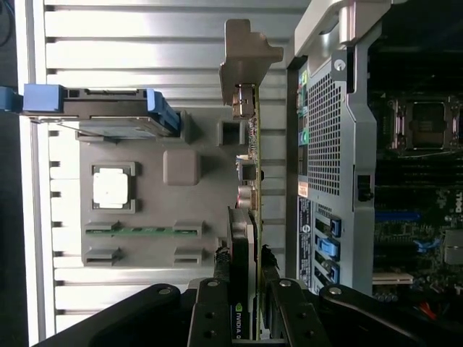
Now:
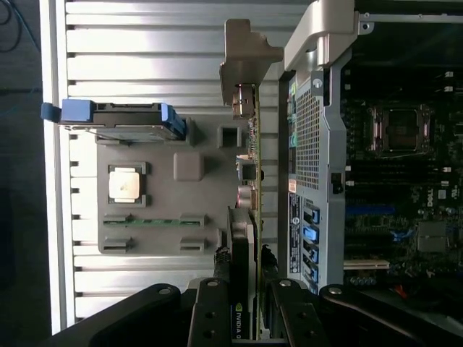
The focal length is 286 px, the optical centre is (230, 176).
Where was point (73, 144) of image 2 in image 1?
[53, 141]
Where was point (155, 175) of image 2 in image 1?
[145, 177]
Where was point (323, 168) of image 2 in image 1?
[346, 169]
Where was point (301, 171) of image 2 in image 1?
[314, 173]
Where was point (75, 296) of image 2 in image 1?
[56, 314]
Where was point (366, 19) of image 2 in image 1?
out of view
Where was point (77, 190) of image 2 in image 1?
[58, 194]
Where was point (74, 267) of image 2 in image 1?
[55, 281]
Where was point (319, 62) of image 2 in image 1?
[342, 39]
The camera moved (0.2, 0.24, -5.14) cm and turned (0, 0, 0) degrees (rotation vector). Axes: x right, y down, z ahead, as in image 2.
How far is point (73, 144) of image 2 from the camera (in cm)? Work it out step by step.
In image 1: (53, 141)
Lens distortion: small
Corrected for the turn = (53, 141) rotated by (0, 0, 0) degrees = (53, 141)
Shift in x = 53 − 73 = -20 px
Pixels from centre = 53 − 230 = -177 px
Depth = (focal length × move right − pixels from centre × move ahead) ÷ shift = (286 × 0.2 − (-177) × (-5.14)) ÷ (-20) = (57.2 − 909.78) ÷ (-20) = -852.58 ÷ (-20) = 42.6 cm
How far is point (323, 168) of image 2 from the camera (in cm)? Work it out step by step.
In image 1: (346, 169)
Lens distortion: small
Corrected for the turn = (346, 169) rotated by (0, 0, 0) degrees = (346, 169)
Shift in x = 346 − 323 = 23 px
Pixels from centre = 346 − 230 = 116 px
Depth = (focal length × move right − pixels from centre × move ahead) ÷ shift = (286 × 0.2 − 116 × (-5.14)) ÷ 23 = (57.2 − (-596.24)) ÷ 23 = 653.44 ÷ 23 = 28.4 cm
